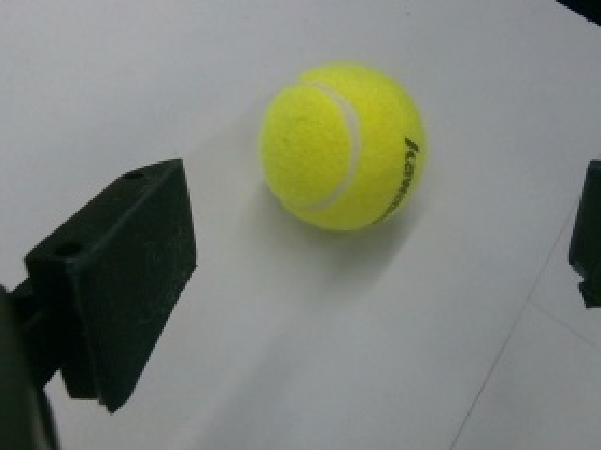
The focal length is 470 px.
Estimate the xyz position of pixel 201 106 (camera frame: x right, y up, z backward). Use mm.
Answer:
(-48, 59, -239)

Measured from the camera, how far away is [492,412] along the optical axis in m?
0.174

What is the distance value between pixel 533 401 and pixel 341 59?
0.204 m

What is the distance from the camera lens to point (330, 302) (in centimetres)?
19.2

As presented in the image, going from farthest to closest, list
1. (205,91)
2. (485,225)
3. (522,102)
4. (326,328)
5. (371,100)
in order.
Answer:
(522,102) → (205,91) → (485,225) → (326,328) → (371,100)

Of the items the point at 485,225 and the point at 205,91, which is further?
the point at 205,91

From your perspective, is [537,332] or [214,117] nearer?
[537,332]

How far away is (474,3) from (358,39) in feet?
0.353

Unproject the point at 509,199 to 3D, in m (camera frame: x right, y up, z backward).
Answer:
(0.109, 0.013, -0.232)

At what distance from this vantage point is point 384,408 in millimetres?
172

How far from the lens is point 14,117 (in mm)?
222

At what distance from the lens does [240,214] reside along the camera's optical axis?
20.9 centimetres

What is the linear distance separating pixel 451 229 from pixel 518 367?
0.068 metres

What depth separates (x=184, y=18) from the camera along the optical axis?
0.271 m

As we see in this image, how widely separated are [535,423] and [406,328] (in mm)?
62

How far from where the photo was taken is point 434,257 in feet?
0.685

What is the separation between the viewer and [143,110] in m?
0.232

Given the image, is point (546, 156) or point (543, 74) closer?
point (546, 156)

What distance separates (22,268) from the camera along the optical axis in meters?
0.185

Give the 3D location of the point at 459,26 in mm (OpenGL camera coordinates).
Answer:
(108, 134, -306)

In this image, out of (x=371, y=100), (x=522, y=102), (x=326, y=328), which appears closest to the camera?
(x=371, y=100)

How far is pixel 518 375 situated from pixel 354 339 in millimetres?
70
